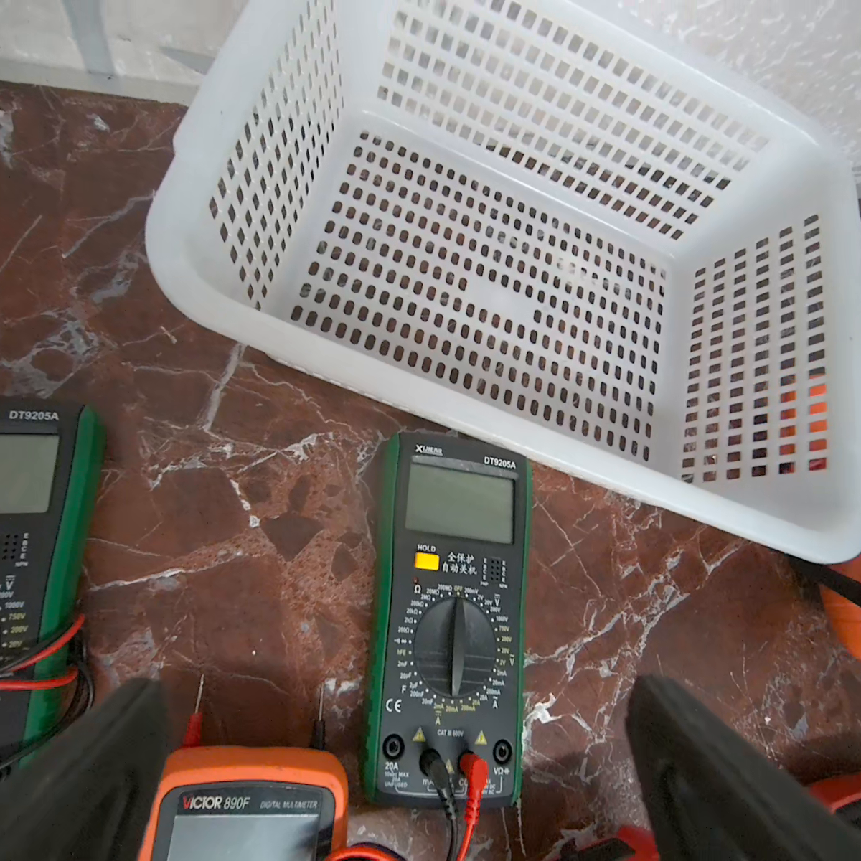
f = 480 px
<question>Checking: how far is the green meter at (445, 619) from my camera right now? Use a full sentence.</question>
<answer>The range from the camera to the green meter at (445, 619) is 0.246 metres.</answer>
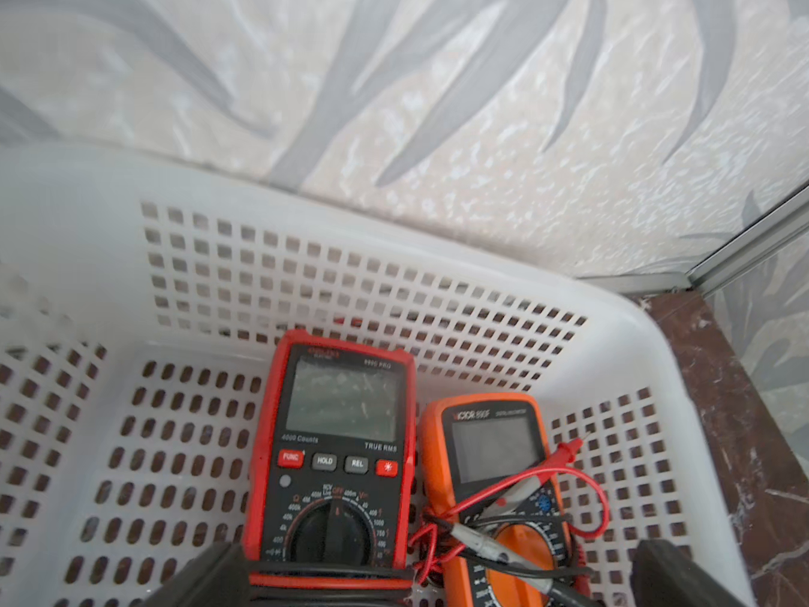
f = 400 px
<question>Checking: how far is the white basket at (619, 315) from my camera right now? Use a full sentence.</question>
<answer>The range from the camera to the white basket at (619, 315) is 0.256 metres.</answer>
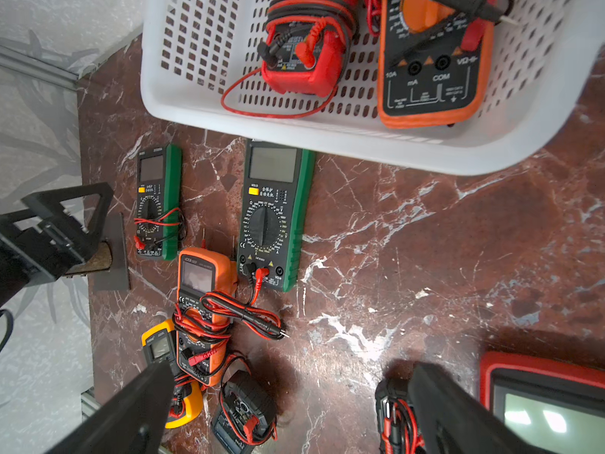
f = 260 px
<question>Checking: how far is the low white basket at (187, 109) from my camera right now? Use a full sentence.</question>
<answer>The range from the camera to the low white basket at (187, 109) is 0.245 metres.</answer>
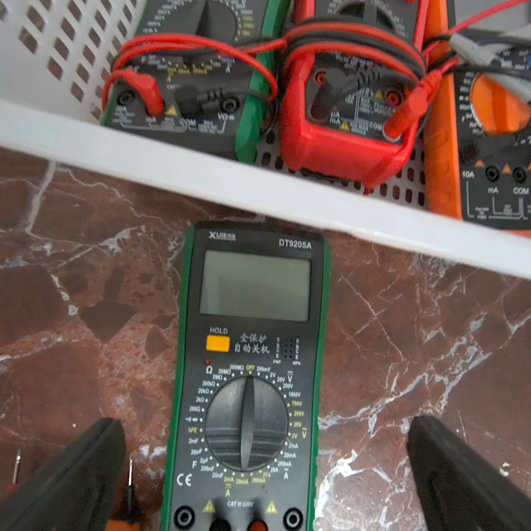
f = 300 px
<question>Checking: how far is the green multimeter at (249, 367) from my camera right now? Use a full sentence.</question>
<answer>The range from the camera to the green multimeter at (249, 367) is 0.162 metres.</answer>
